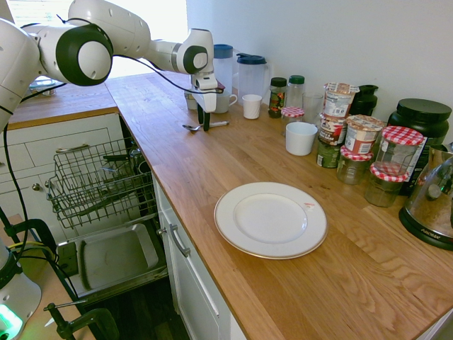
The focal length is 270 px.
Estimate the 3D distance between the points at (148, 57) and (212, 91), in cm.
22.5
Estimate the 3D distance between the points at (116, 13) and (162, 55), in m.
0.282
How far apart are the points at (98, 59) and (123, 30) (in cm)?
13.5
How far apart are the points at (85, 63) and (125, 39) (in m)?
0.156
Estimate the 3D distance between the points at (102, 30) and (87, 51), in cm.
7.8
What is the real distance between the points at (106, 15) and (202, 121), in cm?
58.5
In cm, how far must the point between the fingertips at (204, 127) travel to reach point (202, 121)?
4.0
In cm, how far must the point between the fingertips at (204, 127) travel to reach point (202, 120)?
4.1
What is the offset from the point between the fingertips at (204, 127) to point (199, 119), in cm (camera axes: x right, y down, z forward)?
-1.9, -3.5, 1.9
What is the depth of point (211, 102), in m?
0.938
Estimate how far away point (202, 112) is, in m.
1.094
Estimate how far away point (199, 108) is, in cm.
108.2
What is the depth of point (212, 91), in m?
0.930
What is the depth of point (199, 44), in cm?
86.2
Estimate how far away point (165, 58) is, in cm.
85.7
